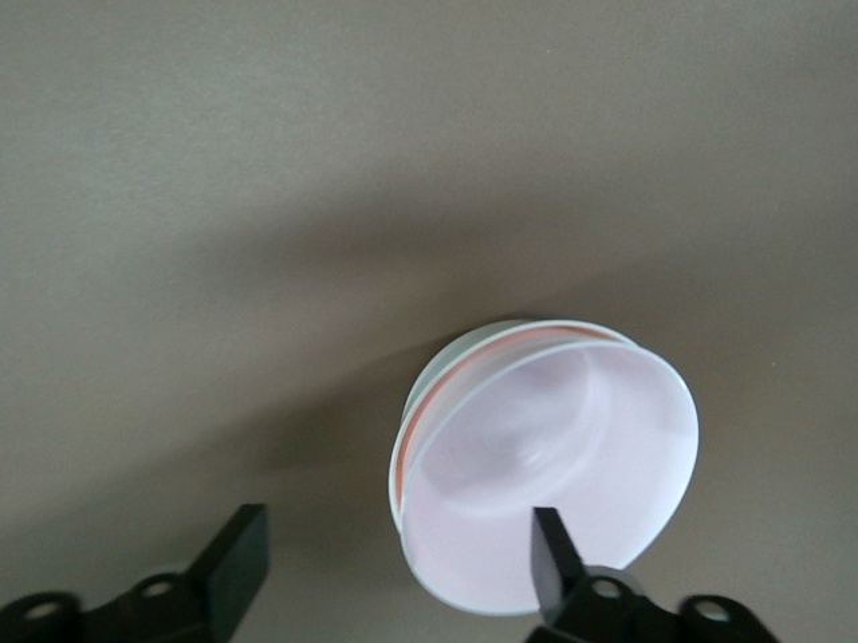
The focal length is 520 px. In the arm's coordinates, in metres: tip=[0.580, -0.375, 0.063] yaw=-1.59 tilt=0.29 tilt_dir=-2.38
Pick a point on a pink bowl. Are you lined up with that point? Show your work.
Pink bowl: pixel (548, 462)
Where the gripper would land: (385, 460)
Offset right in the image ≈ 0.083 m
Offset up in the image ≈ -0.031 m
Image right, in the arm's axes = (cos(yaw), sin(yaw)) = (cos(-1.59), sin(-1.59)) = (-0.019, -1.000)
Image up, in the arm's axes = (-sin(yaw), cos(yaw)) = (1.000, -0.019)
Move = offset right * image right + offset up * image up = 0.083 * (-0.019, -1.000) + (-0.031) * (1.000, -0.019) = (-0.033, -0.082) m
Goal = tip + move = (0.580, -0.375) + (-0.033, -0.082) = (0.547, -0.457) m
Distance to move = sqrt((-0.033)^2 + (-0.082)^2) = 0.088 m
Lined up (within 0.02 m)? 0.088 >= 0.02, so no
